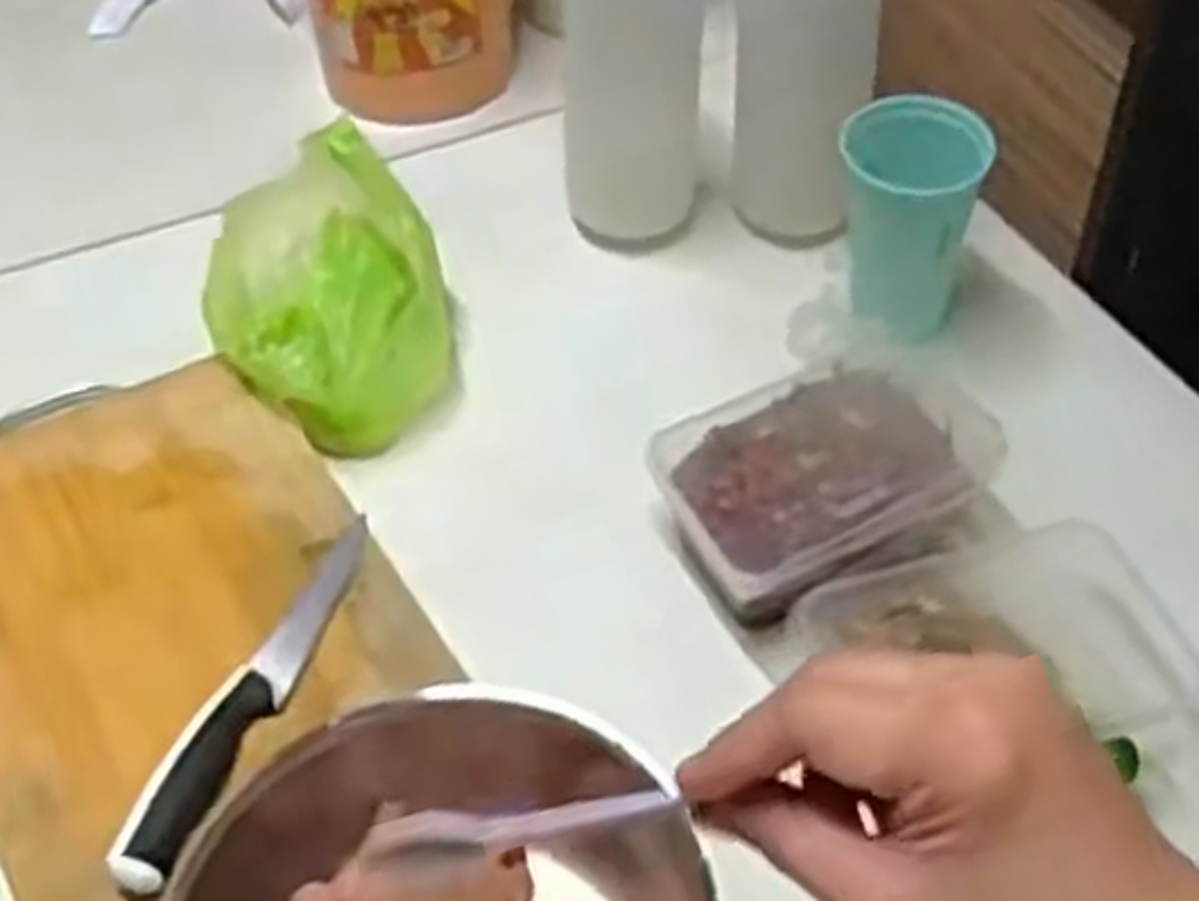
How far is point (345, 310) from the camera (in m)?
0.828
